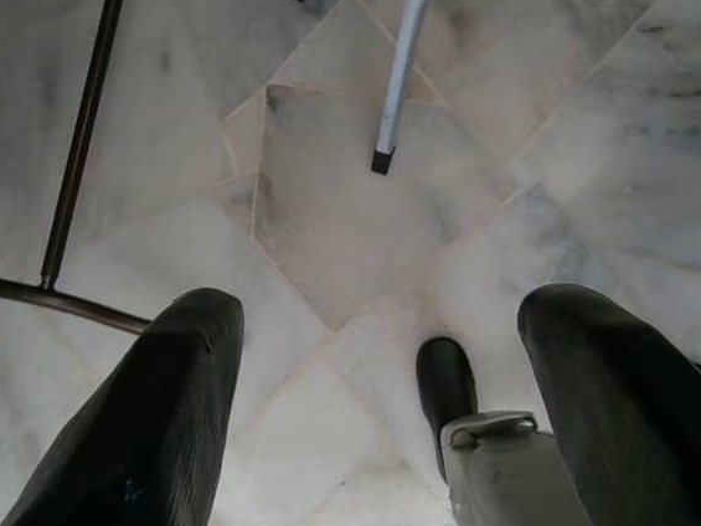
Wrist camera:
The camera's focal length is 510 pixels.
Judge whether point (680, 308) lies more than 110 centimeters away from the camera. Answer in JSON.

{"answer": false}

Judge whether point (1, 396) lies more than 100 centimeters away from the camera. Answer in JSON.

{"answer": false}

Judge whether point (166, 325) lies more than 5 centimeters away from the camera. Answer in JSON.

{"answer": true}

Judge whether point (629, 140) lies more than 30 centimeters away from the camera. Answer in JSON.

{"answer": true}

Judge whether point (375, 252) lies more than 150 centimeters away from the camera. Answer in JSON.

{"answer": false}

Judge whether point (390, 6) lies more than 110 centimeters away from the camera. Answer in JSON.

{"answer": false}

